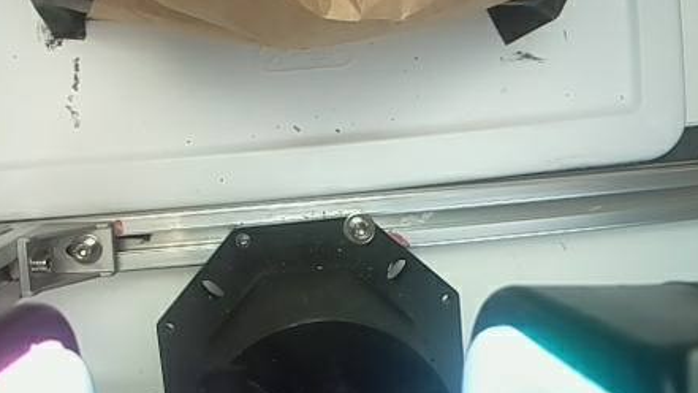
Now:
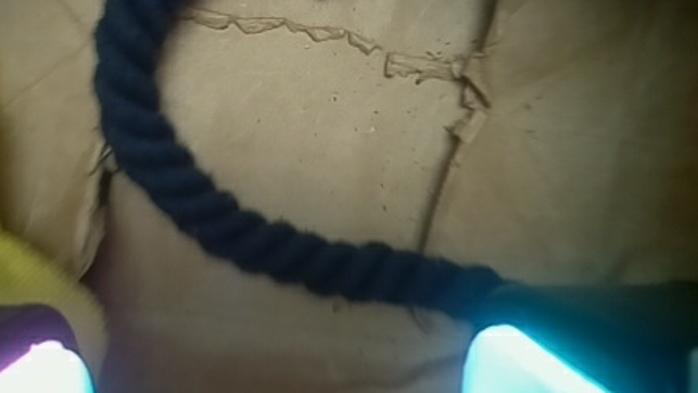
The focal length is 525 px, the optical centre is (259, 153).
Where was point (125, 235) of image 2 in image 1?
out of view
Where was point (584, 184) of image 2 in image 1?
out of view
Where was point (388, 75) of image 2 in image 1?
out of view
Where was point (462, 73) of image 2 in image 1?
out of view
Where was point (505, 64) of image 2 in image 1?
out of view
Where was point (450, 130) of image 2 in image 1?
out of view
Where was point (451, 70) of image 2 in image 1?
out of view
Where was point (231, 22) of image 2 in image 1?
out of view
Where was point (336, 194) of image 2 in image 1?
out of view
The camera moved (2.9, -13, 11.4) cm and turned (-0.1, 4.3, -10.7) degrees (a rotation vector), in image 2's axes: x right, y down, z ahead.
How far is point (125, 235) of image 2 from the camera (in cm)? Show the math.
Same point in image 1: out of view, so can't triangulate
Depth by eye ≈ 16.2 cm
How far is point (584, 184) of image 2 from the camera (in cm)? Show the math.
Same point in image 1: out of view, so can't triangulate
Depth by eye ≈ 16.1 cm
